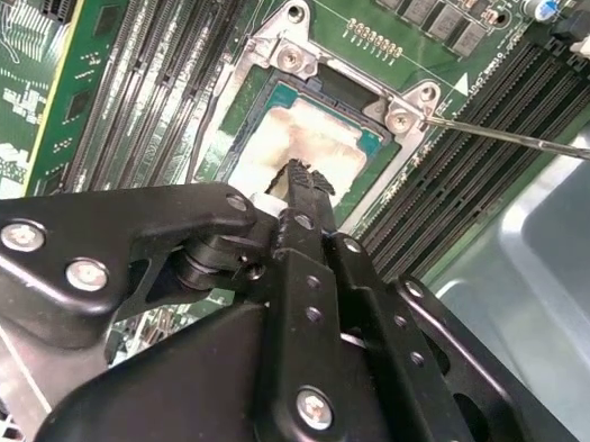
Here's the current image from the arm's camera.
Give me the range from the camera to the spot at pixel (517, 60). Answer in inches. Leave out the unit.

6.2

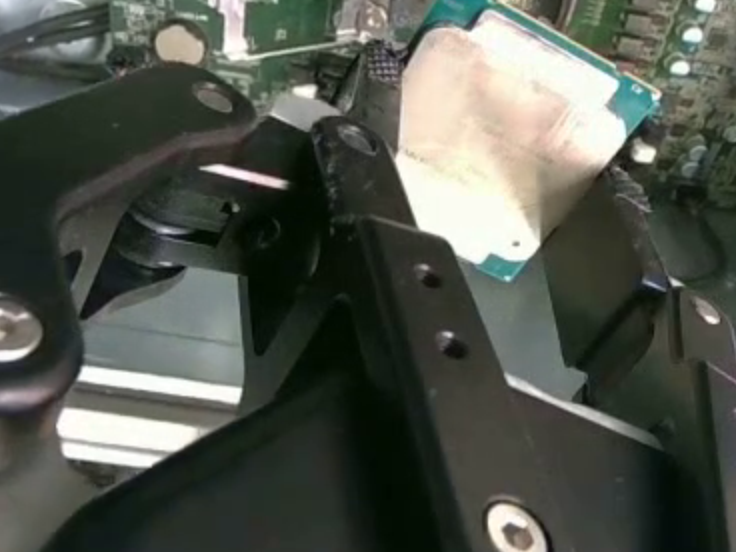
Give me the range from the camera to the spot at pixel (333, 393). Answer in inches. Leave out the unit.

3.1

